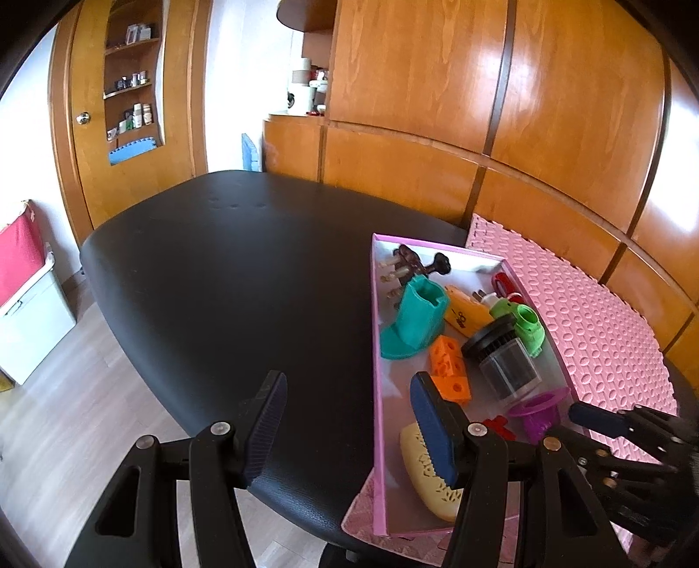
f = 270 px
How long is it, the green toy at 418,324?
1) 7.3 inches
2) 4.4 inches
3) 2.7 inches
3)

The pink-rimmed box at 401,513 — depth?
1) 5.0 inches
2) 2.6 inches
1)

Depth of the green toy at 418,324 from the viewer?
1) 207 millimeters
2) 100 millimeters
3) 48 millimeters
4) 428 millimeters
1)

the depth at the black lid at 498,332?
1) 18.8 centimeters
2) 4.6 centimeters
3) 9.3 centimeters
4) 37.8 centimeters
1)

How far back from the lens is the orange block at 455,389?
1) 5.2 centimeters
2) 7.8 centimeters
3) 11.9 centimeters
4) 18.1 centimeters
4)

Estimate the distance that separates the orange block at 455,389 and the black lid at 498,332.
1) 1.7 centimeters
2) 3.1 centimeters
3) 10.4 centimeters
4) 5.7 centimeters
4)

